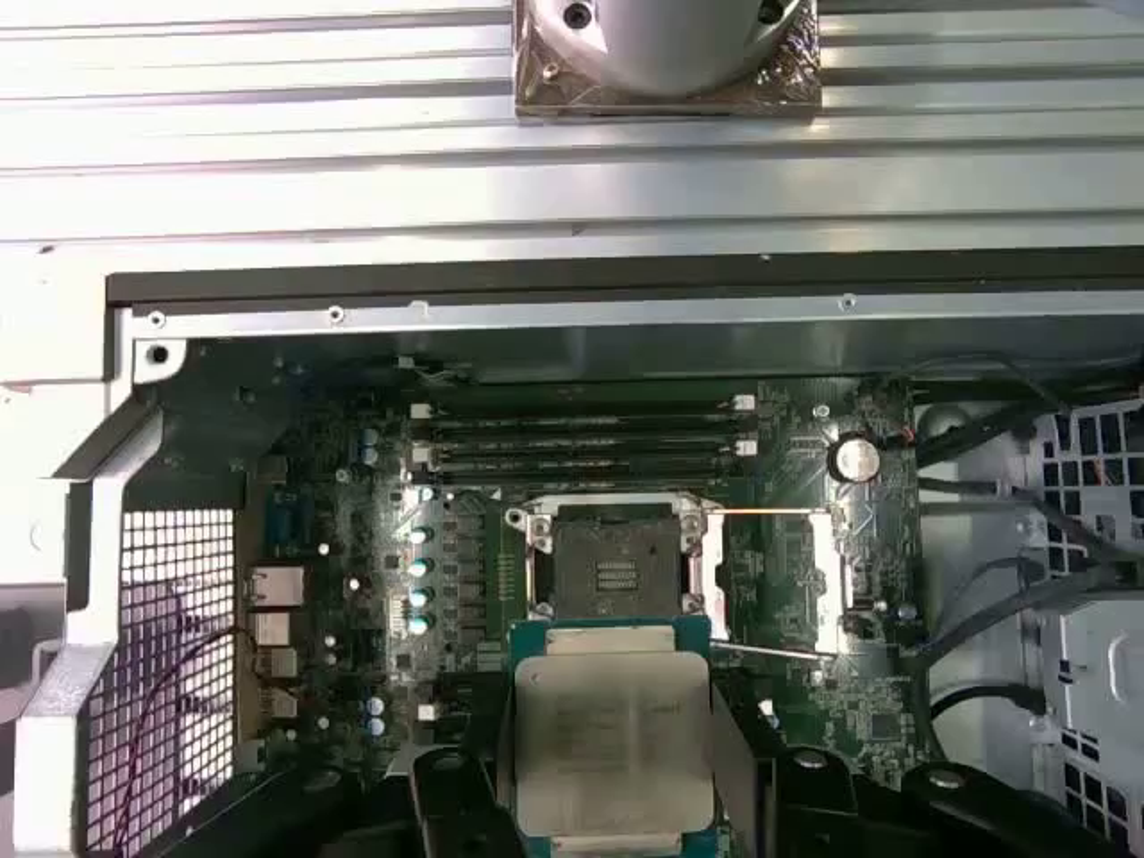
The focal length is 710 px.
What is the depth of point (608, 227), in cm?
37.2
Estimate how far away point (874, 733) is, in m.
0.323
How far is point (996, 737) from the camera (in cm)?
33.4
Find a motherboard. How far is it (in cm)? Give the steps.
Position in the image: (442, 510)
Endpoints: (249, 574), (916, 580)
Size in the image = sqrt((916 - 249)^2 + (580 - 574)^2) = 667 px
True size: about 30.0 cm
Distance from the camera = focal length * true size / size in the image = 710 * 30.0 / 667 = 31.9 cm
